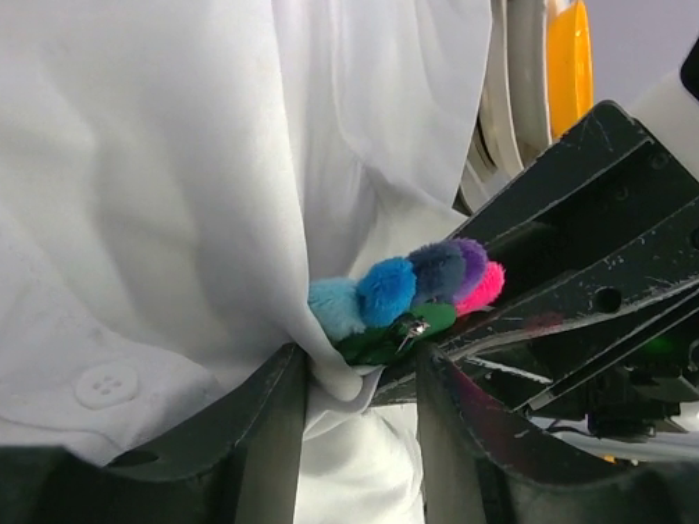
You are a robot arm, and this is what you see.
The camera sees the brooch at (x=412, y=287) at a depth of 13.3cm.
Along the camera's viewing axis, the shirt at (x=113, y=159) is 12.2cm out.
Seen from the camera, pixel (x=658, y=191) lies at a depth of 17.8cm.
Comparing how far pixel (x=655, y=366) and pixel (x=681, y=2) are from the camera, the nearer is pixel (x=655, y=366).
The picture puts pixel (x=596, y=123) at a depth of 18.2cm.
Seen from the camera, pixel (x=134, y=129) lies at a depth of 12.5cm.
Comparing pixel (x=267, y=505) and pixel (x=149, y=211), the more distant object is pixel (x=149, y=211).
